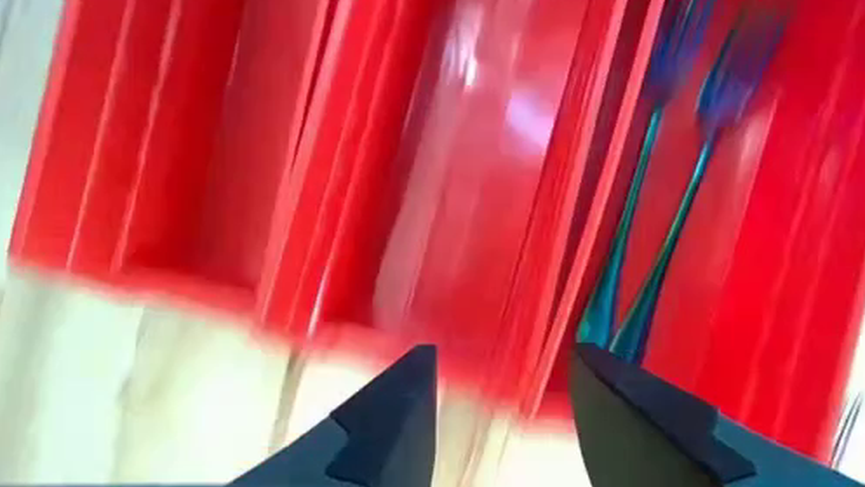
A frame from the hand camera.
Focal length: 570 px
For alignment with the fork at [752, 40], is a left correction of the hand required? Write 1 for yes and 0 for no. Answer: 0
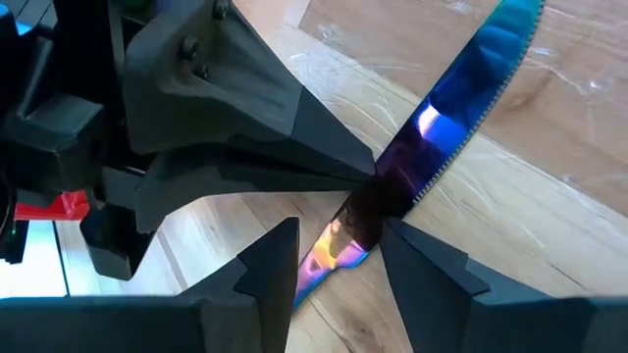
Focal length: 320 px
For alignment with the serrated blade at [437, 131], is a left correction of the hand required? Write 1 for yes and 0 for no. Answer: 0
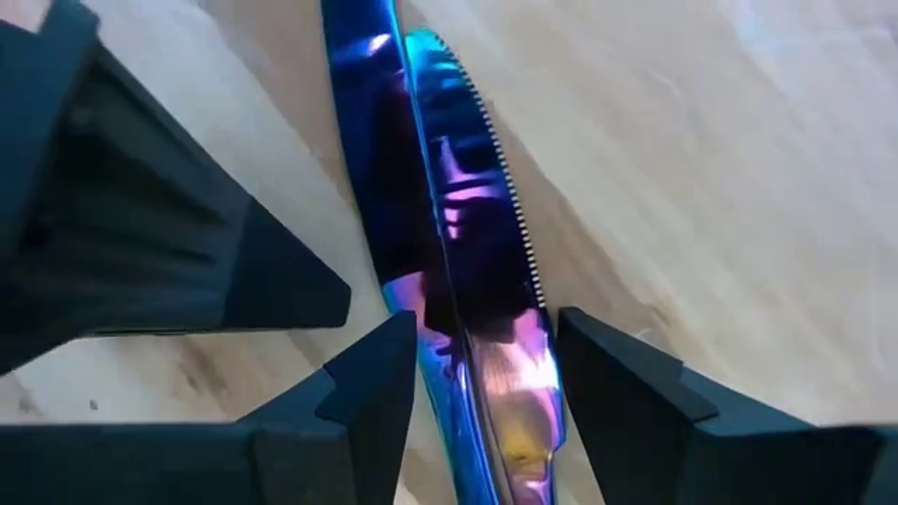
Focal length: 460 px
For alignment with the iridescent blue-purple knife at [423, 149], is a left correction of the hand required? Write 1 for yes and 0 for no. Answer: 1
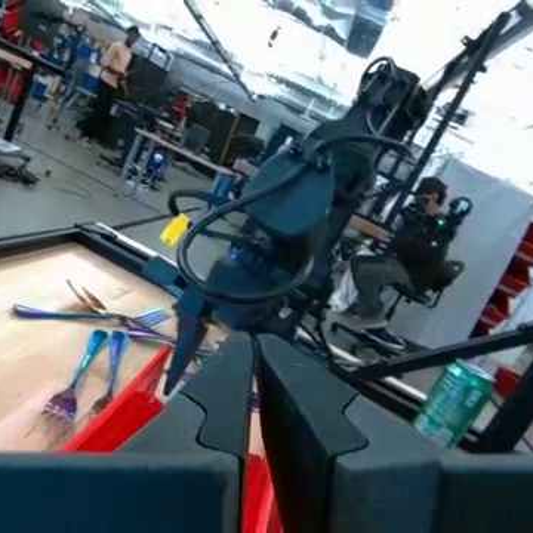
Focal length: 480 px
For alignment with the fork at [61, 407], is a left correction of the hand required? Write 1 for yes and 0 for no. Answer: 1
